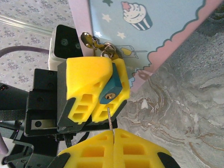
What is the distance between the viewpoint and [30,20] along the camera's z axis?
0.747 metres

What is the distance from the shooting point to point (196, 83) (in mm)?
156

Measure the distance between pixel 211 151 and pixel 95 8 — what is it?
15.2cm

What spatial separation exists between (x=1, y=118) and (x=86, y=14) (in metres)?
0.161

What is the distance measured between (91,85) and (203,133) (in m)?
0.123

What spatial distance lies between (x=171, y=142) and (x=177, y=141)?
0.011m

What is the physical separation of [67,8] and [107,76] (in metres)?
0.670

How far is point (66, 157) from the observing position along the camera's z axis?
6.1cm

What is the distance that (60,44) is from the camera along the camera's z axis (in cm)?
15.4

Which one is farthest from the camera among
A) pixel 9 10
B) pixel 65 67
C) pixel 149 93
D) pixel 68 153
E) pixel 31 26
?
pixel 31 26

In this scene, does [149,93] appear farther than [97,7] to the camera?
Yes

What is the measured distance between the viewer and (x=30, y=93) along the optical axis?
0.430ft

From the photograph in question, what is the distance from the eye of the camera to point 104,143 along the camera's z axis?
74 millimetres

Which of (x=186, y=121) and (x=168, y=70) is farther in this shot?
(x=168, y=70)

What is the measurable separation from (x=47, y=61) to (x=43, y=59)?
0.83 inches

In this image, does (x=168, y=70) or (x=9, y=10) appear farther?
(x=9, y=10)

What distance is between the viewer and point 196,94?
0.154 metres

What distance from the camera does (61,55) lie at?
0.153m

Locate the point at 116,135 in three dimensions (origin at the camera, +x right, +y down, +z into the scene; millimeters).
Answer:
(2, 30, 82)

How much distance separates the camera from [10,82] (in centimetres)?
70.2

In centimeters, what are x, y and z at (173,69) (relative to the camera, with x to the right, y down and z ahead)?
(8.6, -2.0, 19.5)

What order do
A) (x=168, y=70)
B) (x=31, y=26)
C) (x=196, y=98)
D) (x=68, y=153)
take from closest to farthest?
(x=68, y=153) → (x=196, y=98) → (x=168, y=70) → (x=31, y=26)

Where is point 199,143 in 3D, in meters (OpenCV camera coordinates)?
(0.087, 0.059, 0.139)
